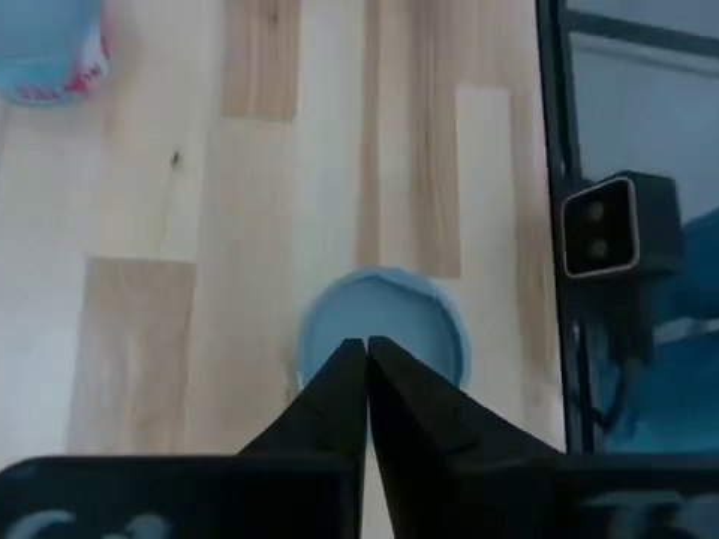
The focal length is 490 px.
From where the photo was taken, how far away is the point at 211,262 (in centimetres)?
21.8

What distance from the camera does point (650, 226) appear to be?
0.221m

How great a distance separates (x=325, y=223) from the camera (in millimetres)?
236

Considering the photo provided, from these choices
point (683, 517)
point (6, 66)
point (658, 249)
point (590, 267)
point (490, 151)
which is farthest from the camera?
point (490, 151)

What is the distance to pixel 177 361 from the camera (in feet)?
0.674

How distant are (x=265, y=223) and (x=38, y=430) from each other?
13.0cm

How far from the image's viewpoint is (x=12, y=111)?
0.206 m

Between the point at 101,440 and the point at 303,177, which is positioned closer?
the point at 101,440

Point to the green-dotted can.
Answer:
[414, 312]

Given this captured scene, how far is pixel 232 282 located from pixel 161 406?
62 mm

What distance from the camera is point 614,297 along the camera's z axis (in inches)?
9.36

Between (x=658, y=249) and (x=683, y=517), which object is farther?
(x=658, y=249)

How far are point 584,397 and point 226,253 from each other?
0.193 metres

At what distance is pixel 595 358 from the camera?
0.255m

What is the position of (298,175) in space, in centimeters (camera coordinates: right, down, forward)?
(-3.0, -4.6, 23.7)

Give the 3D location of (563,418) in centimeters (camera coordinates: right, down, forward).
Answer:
(10.2, 7.5, 25.0)

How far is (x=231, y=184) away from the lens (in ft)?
0.744

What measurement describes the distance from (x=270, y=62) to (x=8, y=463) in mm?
216
